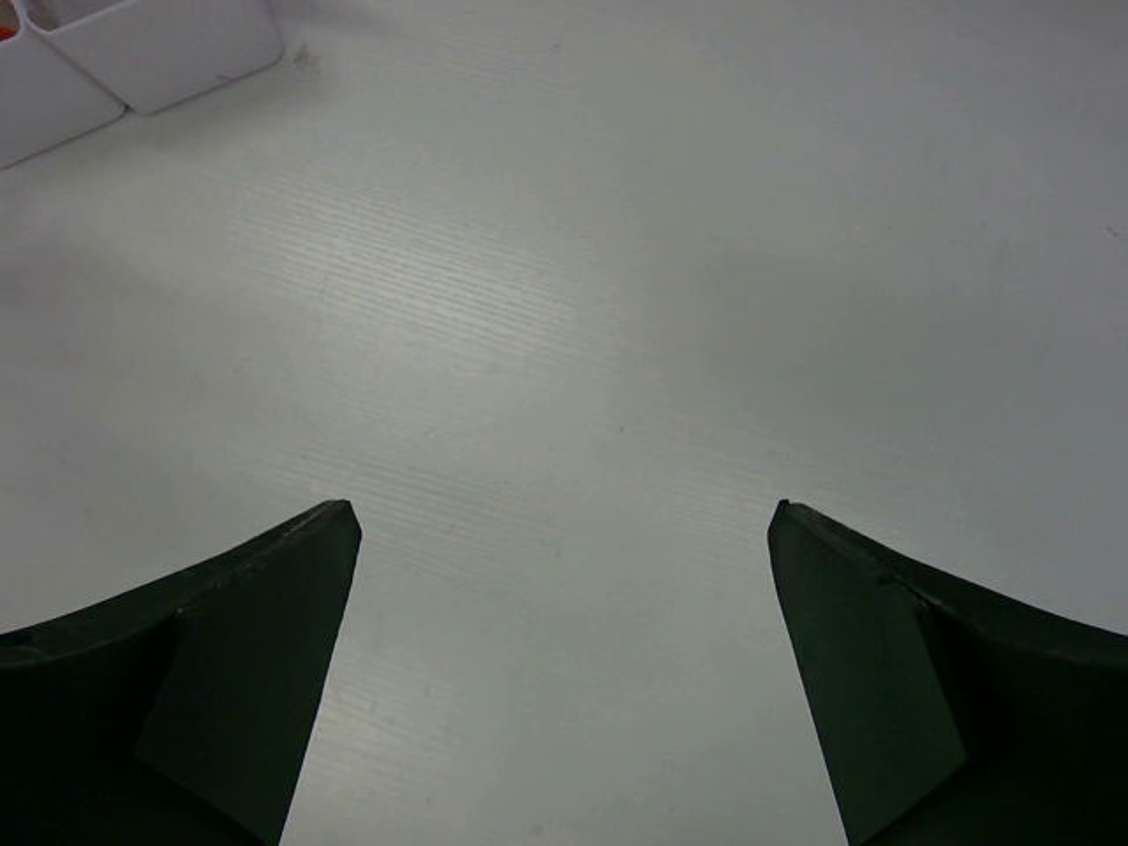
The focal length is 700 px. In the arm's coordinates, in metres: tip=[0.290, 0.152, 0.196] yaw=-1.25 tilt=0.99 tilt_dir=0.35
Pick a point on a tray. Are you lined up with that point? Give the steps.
Tray: at (161, 53)
Spot straight below the gripper: (587, 517)
Gap right in the image ≈ -0.211 m
Gap up in the image ≈ 0.233 m
Image right, in the arm's axes = (cos(yaw), sin(yaw)) = (cos(-1.25), sin(-1.25)) = (0.315, -0.949)
Image up, in the arm's axes = (-sin(yaw), cos(yaw)) = (0.949, 0.315)
Move = gap right * image right + gap up * image up = -0.211 * (0.315, -0.949) + 0.233 * (0.949, 0.315) = (0.155, 0.274) m
Target = tip + move = (0.290, 0.152) + (0.155, 0.274) = (0.445, 0.426) m
Distance to move = sqrt(0.155^2 + 0.274^2) = 0.315 m
Lined up (within 0.02 m)? 0.315 >= 0.02, so no
